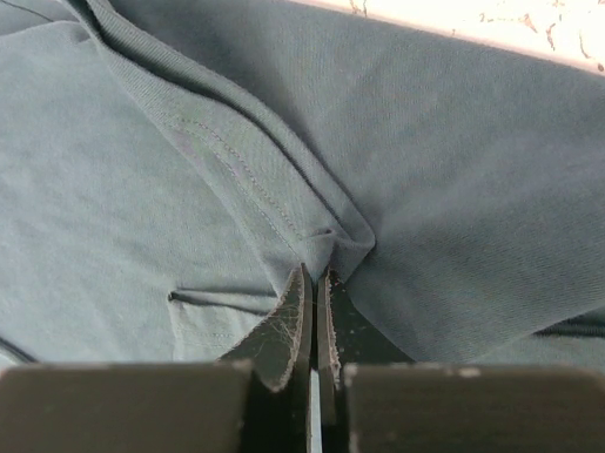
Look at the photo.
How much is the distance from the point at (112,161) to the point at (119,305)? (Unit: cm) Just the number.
7
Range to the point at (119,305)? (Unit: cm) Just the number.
23
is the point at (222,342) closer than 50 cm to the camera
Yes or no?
Yes
